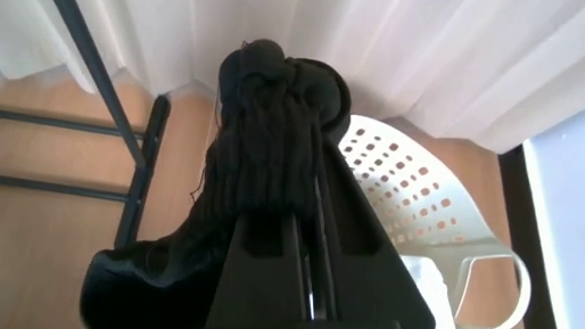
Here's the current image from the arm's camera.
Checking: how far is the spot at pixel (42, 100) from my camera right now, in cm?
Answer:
90.5 cm
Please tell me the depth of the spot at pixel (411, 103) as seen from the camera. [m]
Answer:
0.937 m
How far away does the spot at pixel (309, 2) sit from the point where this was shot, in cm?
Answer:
67.4 cm
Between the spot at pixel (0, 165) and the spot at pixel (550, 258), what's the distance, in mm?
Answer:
1297 mm
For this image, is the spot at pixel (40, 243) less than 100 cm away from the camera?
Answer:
yes
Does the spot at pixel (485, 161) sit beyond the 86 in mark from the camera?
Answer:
no
